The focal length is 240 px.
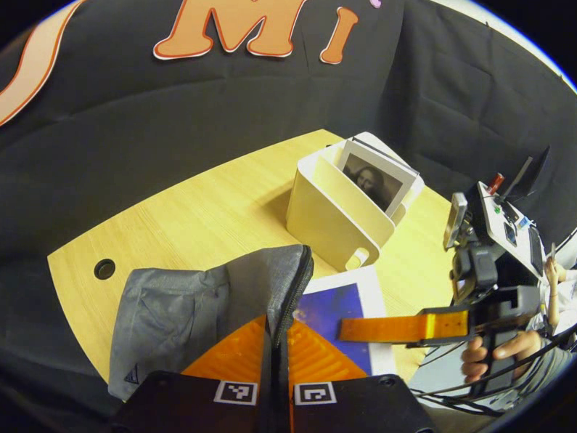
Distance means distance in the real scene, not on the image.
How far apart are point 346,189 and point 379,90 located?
108.5 cm

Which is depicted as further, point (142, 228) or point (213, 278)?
point (142, 228)

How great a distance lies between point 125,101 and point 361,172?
50.8cm

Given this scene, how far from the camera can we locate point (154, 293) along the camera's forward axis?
0.34m

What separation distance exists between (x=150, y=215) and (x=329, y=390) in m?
0.58

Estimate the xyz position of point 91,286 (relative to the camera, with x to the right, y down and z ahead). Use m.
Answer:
(-0.414, 0.162, 0.337)

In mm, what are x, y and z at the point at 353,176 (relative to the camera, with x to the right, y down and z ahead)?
(143, -100, 494)

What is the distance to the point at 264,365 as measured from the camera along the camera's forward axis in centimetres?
8.0

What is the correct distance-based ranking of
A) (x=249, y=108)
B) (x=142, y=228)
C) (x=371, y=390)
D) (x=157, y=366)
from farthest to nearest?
1. (x=249, y=108)
2. (x=142, y=228)
3. (x=157, y=366)
4. (x=371, y=390)

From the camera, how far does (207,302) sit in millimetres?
363

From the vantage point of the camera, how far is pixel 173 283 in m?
0.37

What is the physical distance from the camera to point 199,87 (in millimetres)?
417

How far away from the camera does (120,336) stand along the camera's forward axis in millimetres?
265

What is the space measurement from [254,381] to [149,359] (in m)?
0.34

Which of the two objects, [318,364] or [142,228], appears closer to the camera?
[318,364]

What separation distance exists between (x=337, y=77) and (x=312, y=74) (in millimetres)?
177

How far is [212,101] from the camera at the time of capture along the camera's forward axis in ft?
1.57

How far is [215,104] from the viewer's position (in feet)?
1.62

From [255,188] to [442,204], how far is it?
0.75m

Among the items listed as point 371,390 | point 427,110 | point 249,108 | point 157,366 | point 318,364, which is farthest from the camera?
point 427,110

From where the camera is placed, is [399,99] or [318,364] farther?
[399,99]

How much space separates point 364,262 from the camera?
17.50 inches

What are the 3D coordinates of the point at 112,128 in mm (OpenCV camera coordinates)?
(-337, -203, 328)
